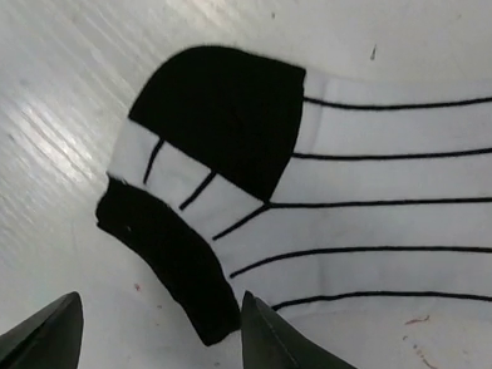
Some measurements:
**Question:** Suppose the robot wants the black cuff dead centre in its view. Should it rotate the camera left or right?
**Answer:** Left

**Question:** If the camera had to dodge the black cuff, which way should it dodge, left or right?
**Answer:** Right

